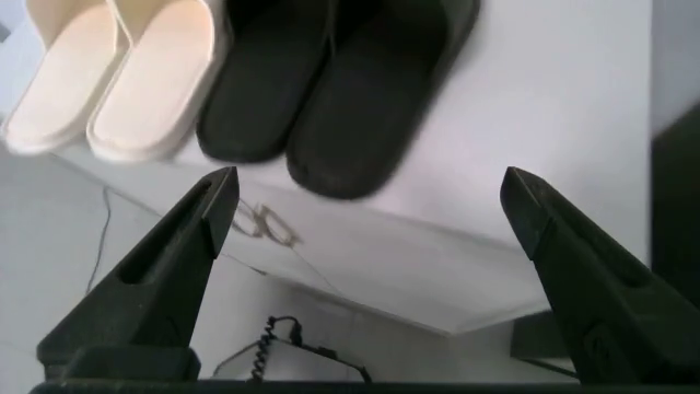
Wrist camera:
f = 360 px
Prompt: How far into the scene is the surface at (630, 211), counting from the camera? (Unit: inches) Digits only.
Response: 9.4

